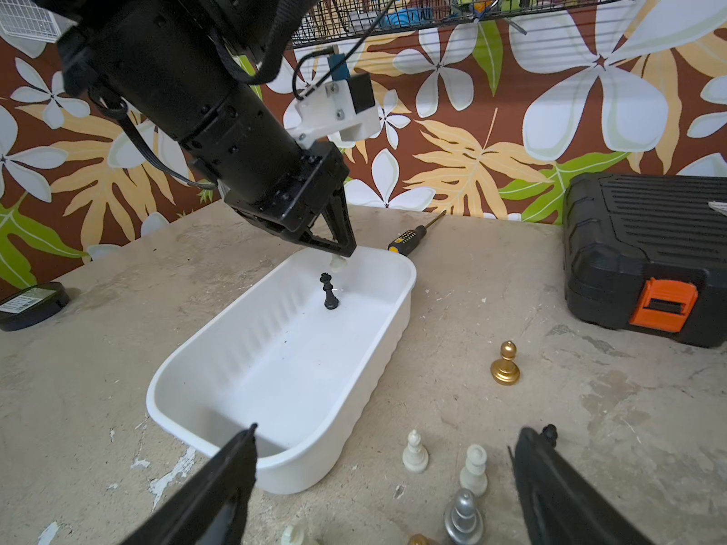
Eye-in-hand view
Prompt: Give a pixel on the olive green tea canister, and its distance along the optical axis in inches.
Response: I can't find the olive green tea canister in this picture.

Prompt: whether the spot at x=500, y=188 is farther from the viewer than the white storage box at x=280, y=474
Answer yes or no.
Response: Yes.

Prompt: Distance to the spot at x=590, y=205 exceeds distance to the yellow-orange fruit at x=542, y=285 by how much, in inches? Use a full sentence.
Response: This photo doesn't show any yellow-orange fruit.

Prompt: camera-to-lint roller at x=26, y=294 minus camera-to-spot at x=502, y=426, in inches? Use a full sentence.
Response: I don't see a lint roller.

